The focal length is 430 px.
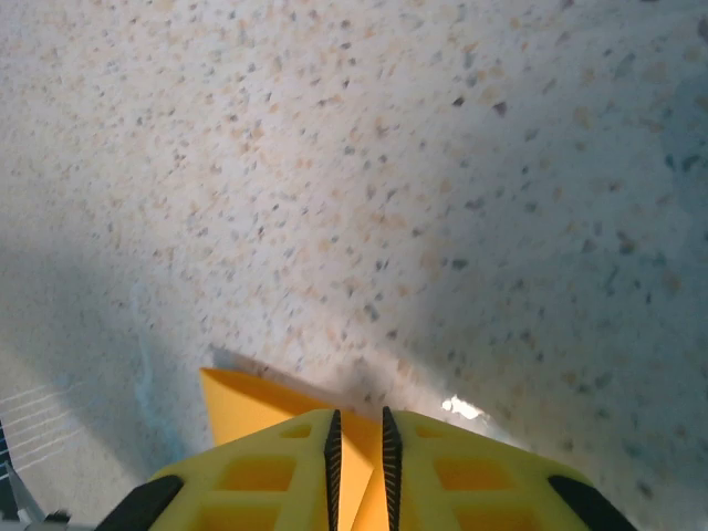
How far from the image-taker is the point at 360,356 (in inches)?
4.57

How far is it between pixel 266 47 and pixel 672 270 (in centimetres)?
10.4

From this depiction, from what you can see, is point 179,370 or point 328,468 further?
point 179,370

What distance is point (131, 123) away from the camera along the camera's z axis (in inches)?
6.61

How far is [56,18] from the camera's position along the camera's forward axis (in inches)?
7.47

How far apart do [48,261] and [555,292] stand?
30.9 centimetres

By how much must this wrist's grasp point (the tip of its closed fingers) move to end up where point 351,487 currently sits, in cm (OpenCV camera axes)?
(-0.3, 2.5, 2.6)

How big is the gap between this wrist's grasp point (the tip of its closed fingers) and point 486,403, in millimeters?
28

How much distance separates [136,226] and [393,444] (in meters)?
0.15

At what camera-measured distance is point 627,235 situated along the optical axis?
7.1 cm

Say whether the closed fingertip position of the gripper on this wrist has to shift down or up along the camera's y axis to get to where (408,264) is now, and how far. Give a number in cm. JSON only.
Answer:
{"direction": "up", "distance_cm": 3.6}

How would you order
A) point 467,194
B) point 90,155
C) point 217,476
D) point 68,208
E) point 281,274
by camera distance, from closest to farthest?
point 217,476 → point 467,194 → point 281,274 → point 90,155 → point 68,208

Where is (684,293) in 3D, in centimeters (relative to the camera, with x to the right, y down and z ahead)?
(5.2, 0.4, 6.8)

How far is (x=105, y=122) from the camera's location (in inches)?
7.15

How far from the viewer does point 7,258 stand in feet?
1.14

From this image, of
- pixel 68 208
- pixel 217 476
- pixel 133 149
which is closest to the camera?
pixel 217 476

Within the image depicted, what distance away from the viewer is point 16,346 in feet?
1.31

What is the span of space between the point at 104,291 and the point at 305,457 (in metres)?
0.20

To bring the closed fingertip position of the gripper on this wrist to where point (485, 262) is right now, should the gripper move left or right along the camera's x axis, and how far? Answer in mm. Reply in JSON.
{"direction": "right", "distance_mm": 25}

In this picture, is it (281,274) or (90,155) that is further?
(90,155)

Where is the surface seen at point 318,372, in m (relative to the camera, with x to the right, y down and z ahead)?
(-0.011, 0.030, 0.129)

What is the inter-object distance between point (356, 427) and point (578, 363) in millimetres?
62

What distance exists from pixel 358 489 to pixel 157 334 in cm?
12.3

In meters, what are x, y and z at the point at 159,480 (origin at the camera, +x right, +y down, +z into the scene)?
(-0.028, 0.030, 0.062)

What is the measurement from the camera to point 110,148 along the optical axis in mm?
185

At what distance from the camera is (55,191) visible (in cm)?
24.0

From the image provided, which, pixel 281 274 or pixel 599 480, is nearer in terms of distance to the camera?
pixel 599 480
